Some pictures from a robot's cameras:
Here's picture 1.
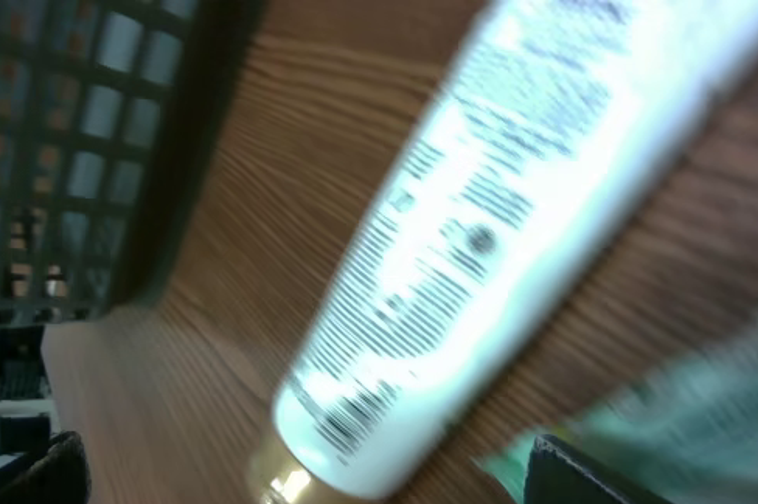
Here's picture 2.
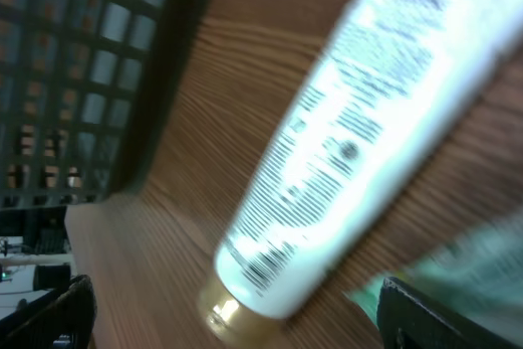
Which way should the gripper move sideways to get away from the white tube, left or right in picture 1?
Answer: Left.
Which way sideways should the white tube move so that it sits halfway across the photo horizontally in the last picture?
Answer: Left.
